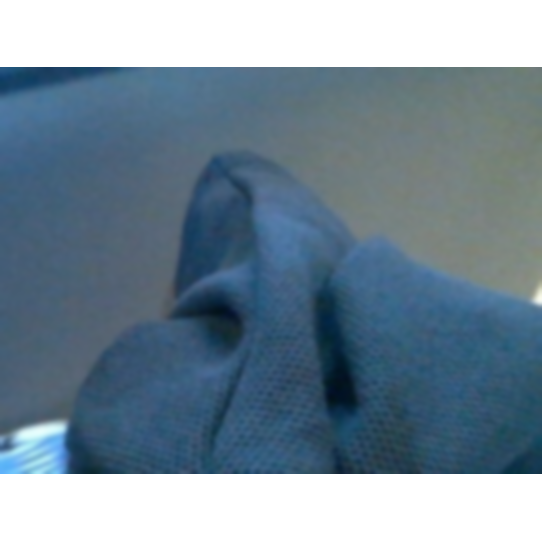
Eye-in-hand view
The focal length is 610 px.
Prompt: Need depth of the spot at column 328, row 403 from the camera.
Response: 2.9 inches.

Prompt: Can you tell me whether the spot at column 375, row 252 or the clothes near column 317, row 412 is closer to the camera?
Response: The clothes near column 317, row 412.

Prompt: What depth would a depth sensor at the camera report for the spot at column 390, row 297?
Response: 3.1 inches.

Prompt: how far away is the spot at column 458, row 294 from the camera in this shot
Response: 3.3 inches.

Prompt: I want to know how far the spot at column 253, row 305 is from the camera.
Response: 3.1 inches.

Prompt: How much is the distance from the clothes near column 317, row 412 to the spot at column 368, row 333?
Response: 0.5 inches.

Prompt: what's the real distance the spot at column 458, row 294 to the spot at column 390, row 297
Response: 0.5 inches.

